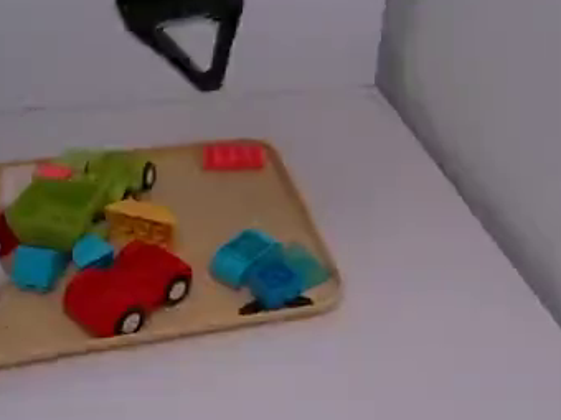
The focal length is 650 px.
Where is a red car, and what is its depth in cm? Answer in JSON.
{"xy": [109, 302], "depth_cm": 48.3}
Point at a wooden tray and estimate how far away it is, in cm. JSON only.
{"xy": [25, 330], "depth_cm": 48.9}
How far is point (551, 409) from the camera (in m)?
0.468
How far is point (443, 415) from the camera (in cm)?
45.6
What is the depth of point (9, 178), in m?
0.628
